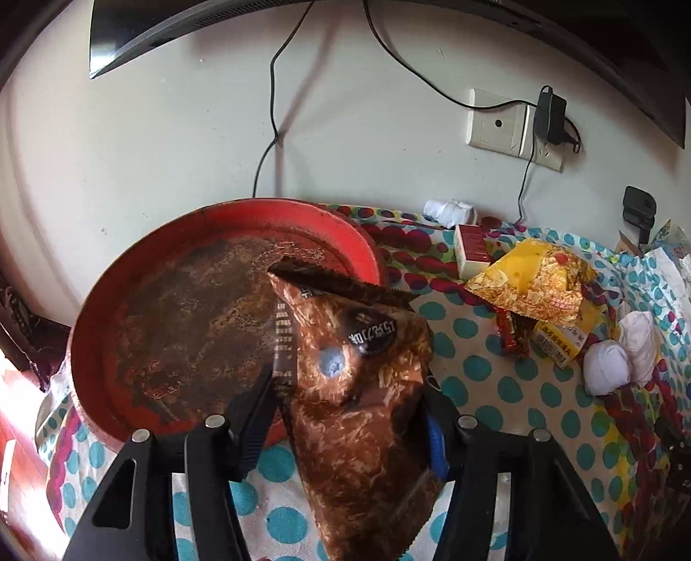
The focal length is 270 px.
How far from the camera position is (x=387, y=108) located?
0.294 m

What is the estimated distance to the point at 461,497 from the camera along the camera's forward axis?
0.140 ft

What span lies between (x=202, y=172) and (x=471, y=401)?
18.10 inches

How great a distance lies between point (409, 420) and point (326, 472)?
0.115 ft

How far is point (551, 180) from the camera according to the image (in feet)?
1.028

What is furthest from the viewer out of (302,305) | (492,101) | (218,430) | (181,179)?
(181,179)

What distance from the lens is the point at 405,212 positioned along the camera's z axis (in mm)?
387

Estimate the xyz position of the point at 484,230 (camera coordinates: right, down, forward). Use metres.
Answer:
(0.204, -0.076, 0.351)

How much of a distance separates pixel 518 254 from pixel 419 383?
21.1cm

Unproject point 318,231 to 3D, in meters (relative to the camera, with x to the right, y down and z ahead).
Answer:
(-0.032, -0.059, 0.320)

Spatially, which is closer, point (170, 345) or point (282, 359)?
point (282, 359)

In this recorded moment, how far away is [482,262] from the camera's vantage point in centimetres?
24.6

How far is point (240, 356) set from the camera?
195 mm

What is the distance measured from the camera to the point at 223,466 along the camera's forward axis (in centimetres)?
5.5

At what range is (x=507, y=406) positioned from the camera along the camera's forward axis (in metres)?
0.156

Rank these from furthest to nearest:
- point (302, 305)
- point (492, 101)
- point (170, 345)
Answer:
point (492, 101) > point (170, 345) > point (302, 305)

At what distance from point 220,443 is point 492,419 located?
0.577 ft

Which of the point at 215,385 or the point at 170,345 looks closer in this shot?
the point at 215,385

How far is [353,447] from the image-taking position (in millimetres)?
76

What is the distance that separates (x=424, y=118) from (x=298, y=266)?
0.312 metres

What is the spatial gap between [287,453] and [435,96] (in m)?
0.406

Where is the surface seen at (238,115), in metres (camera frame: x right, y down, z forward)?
(-0.150, -0.238, 0.305)

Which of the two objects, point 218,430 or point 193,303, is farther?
point 193,303
